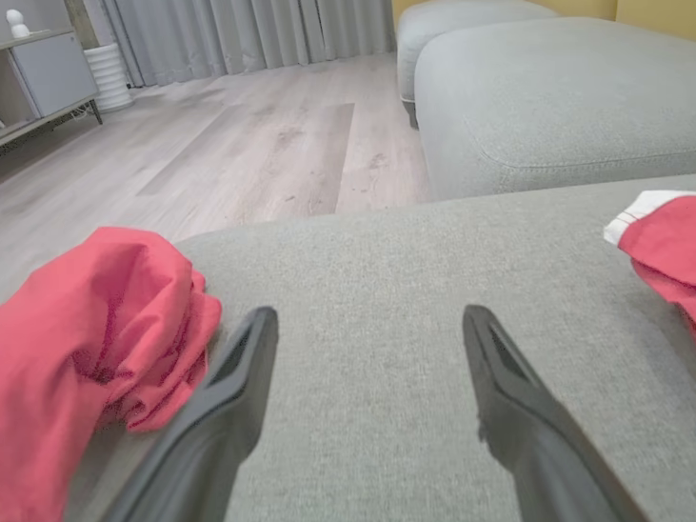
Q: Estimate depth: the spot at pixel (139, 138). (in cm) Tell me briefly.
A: Approximately 233.3 cm.
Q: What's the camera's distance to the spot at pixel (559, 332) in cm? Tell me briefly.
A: 23.9 cm.
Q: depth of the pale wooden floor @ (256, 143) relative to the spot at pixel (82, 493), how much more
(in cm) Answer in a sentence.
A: The gap is 175.0 cm.
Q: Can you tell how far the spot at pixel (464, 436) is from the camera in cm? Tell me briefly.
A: Maybe 19.9 cm.
